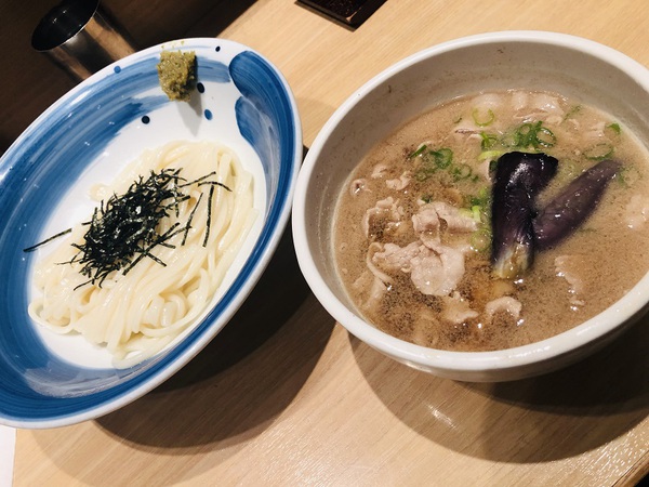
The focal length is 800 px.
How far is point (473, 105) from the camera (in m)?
0.43
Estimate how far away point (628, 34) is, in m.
0.47
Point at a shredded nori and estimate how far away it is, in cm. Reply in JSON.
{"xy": [136, 223], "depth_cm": 52.7}
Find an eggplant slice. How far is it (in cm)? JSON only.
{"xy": [516, 209], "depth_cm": 38.8}
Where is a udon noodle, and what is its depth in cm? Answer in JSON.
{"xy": [160, 278], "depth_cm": 50.6}
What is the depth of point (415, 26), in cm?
53.8
